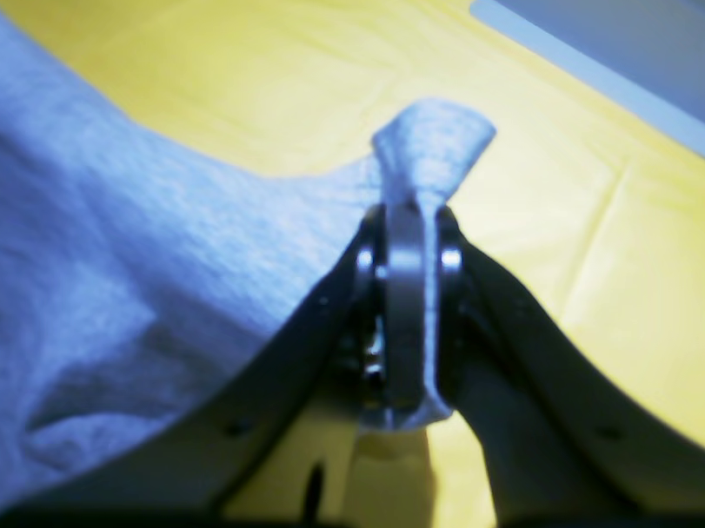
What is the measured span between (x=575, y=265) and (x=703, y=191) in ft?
0.681

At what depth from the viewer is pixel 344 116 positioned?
17.94 inches

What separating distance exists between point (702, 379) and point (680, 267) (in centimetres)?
11.1

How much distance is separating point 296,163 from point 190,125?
0.307ft

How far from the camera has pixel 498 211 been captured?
0.428 meters

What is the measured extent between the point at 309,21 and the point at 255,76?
10.8 cm

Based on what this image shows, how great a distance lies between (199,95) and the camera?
0.440 m

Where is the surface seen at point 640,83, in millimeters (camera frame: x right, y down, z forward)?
(355, -223, 543)

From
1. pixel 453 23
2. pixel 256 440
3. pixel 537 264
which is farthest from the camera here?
pixel 453 23

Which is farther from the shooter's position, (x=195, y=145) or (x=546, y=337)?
(x=195, y=145)

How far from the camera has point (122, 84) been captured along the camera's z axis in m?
0.431

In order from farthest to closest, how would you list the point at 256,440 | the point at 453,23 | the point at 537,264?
the point at 453,23 > the point at 537,264 > the point at 256,440

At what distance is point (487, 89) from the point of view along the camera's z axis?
50.9 cm

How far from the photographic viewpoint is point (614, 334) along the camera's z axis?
1.241 ft

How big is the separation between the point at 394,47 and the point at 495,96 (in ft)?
0.406

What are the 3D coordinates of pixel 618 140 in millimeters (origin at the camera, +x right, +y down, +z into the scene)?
(297, -139, 496)

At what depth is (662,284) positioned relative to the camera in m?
0.407

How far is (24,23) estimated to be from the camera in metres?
0.447

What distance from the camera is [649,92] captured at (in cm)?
54.3

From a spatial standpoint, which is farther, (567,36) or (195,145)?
(567,36)

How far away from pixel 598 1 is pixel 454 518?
568 mm

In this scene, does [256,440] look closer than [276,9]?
Yes

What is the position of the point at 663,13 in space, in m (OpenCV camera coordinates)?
(0.344, -0.278, 0.480)
